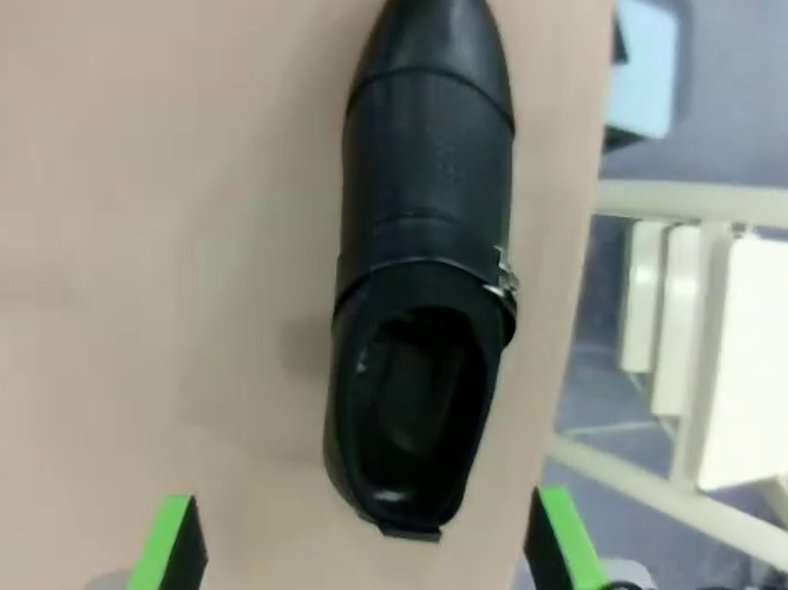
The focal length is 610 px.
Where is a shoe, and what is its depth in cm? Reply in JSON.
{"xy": [422, 238], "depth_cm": 23.2}
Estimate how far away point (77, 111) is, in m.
0.281
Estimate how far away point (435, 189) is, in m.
0.243
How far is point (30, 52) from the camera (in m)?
0.269
